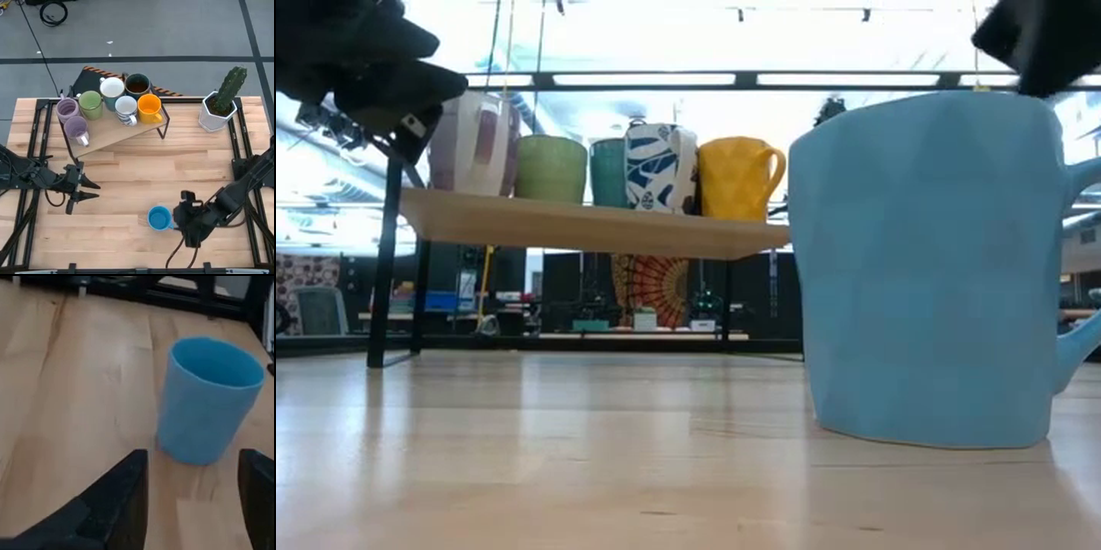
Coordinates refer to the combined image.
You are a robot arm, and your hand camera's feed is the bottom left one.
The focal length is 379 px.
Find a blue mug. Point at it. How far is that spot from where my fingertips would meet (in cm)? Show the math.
Where the fingertips would meet: at (198, 469), depth ≈ 11.0 cm
Blue mug: at (209, 400), depth ≈ 31.2 cm
Forward = object depth − fingertip depth = 31.2 − 11.0 = 20.2 cm
Right of the fingertips ≈ 2.8 cm
Down from the fingertips ≈ -2.2 cm
Straight-line distance = √(forward² + right² + down²) = √(20.2² + 2.8² + (-2.2)²) = 20.5 cm
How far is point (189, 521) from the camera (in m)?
0.31
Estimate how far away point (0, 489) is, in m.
0.29
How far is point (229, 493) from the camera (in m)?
0.35
